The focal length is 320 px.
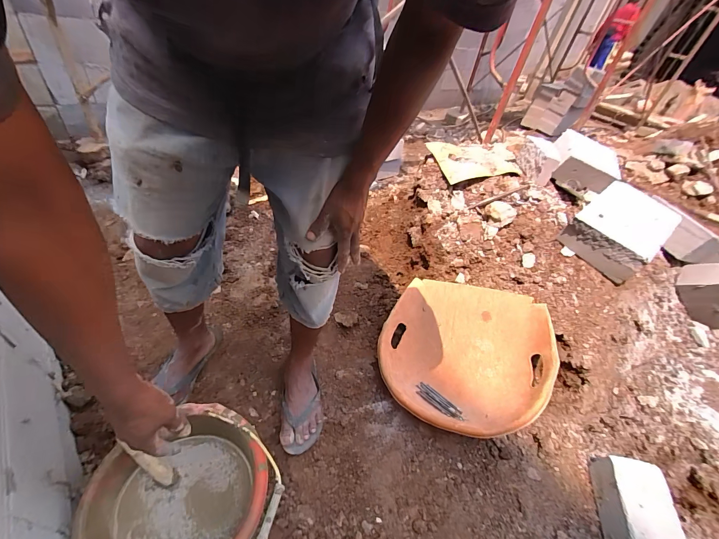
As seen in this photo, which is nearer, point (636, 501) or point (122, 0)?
point (122, 0)

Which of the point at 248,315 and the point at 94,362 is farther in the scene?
the point at 248,315

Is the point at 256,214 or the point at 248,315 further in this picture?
the point at 256,214

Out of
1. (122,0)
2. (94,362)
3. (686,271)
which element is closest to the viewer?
(94,362)

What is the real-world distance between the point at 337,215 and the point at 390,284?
69.5 centimetres

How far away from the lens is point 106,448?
2.465ft

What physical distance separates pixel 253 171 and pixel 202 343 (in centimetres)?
57.1

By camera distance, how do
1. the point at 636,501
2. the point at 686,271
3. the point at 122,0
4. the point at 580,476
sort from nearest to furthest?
1. the point at 122,0
2. the point at 636,501
3. the point at 580,476
4. the point at 686,271

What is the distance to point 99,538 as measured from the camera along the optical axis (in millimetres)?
521

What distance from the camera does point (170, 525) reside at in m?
0.571

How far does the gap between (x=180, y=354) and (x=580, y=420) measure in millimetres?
1050

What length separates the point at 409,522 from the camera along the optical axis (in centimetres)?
71.9

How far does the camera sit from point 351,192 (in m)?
0.522

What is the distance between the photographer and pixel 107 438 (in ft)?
2.481

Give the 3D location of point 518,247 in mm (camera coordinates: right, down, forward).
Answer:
(505, -68, 1018)

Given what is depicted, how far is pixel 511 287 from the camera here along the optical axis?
3.145ft

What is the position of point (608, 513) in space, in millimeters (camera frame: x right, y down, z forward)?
(560, 549, 723)

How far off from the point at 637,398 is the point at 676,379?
18.8 cm

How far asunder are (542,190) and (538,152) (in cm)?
16.2

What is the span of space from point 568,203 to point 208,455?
1.287 metres

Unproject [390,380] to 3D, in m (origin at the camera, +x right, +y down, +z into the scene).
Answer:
(0.084, 0.297, 0.859)

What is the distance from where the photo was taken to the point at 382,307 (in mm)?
1084

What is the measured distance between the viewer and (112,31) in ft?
1.404
